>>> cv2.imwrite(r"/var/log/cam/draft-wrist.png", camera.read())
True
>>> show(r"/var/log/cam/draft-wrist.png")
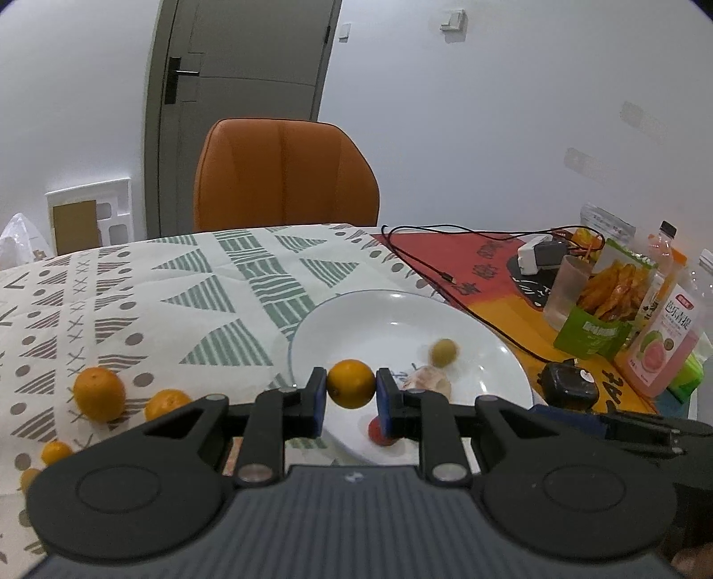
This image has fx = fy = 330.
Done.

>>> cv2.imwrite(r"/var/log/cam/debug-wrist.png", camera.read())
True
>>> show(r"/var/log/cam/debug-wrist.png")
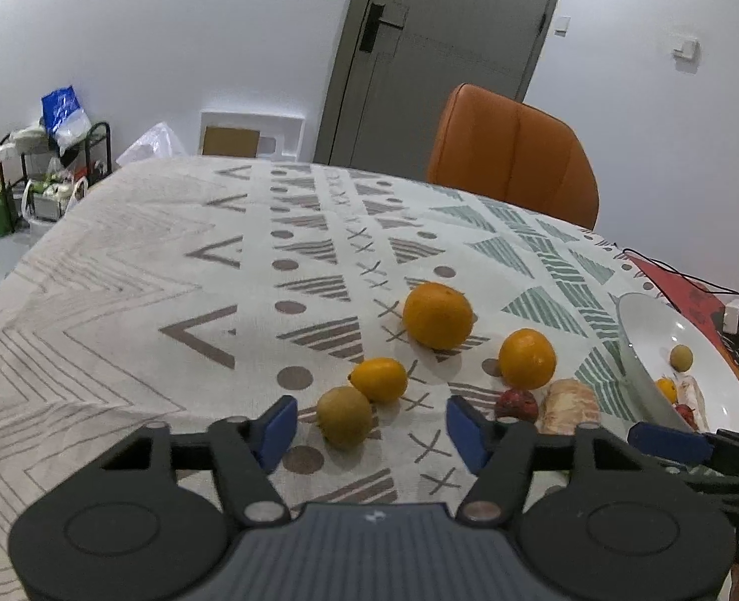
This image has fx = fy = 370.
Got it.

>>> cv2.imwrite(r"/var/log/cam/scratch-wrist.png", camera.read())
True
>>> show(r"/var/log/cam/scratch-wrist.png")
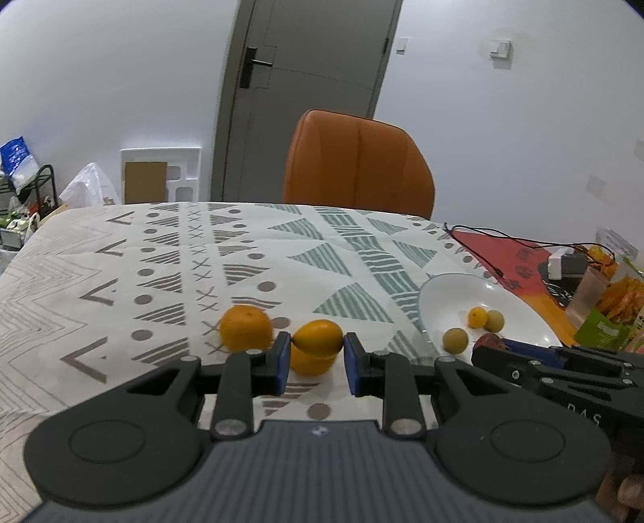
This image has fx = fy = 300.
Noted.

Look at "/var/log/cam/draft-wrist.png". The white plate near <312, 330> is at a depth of 26cm.
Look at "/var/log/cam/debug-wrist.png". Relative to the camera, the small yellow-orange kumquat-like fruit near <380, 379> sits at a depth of 17cm.
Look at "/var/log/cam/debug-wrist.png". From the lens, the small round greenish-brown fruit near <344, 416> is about 15cm away.
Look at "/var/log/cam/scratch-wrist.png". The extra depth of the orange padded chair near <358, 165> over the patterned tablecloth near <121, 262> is 48cm.
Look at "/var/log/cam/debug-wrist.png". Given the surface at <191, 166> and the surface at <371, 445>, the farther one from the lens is the surface at <191, 166>.
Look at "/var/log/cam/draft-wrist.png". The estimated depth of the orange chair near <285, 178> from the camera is 71cm.
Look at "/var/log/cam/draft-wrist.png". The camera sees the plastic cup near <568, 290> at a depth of 38cm.
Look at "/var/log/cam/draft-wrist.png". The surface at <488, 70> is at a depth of 68cm.
